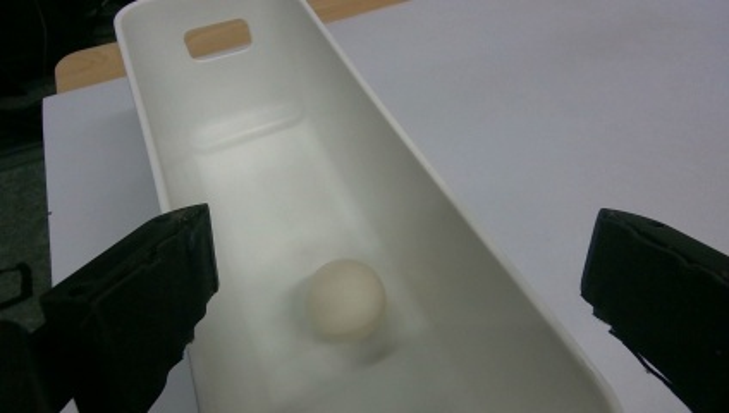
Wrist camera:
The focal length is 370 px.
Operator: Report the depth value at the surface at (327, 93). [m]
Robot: 0.218 m
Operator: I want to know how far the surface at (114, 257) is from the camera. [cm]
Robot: 6.5 cm
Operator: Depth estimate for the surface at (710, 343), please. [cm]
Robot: 6.0 cm
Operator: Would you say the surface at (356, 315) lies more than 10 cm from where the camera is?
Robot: yes
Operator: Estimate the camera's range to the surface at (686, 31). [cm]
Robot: 36.7 cm
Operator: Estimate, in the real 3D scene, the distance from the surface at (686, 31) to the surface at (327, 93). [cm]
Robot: 38.6 cm
